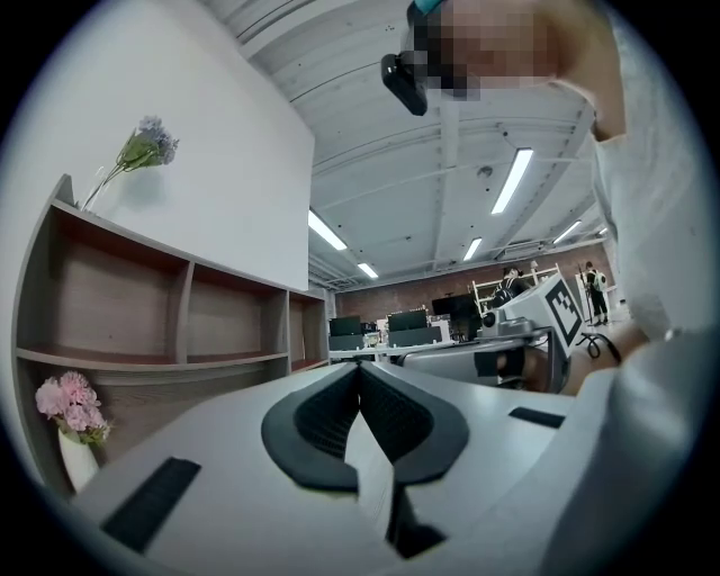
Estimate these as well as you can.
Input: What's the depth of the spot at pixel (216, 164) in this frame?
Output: 44.0 cm
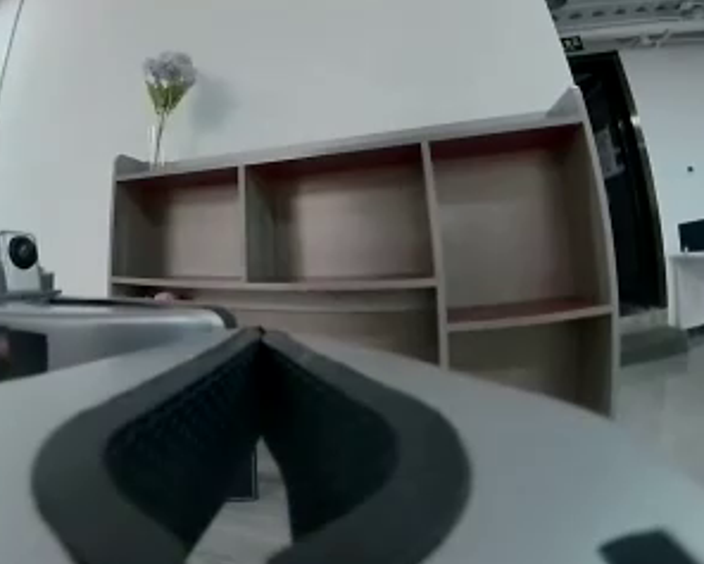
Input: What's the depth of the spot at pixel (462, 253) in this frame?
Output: 65.8 cm
